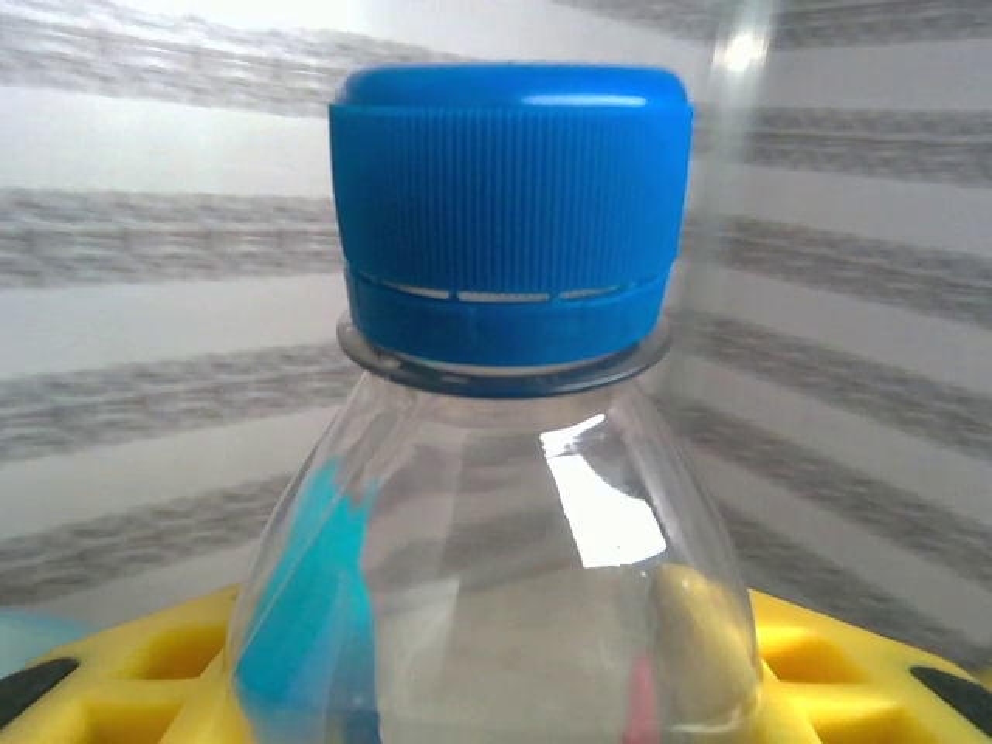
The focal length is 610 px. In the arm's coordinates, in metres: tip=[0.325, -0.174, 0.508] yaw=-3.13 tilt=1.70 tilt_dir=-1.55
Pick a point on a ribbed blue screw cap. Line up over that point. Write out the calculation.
Ribbed blue screw cap: pixel (512, 202)
Going straight down, the gripper lands at: (490, 599)
Gap right in the picture ≈ -0.004 m
Gap up in the picture ≈ -0.007 m (as if seen from straight overhead; perspective puts the point's pixel above the landing spot)
Picture right, in the arm's axes = (cos(yaw), sin(yaw)) = (cos(-3.13), sin(-3.13)) = (-1.000, -0.012)
Picture up, in the arm's axes = (-sin(yaw), cos(yaw)) = (0.012, -1.000)
Move = gap right × picture right + gap up × picture up = -0.004 × (-1.000, -0.012) + (-0.007) × (0.012, -1.000) = (0.004, 0.007) m
New position = tip + move = (0.325, -0.174) + (0.004, 0.007) = (0.329, -0.167) m
Distance to move = √(0.004² + 0.007²) = 0.008 m
Lined up already (within 0.02 m)? 0.008 < 0.02, so yes
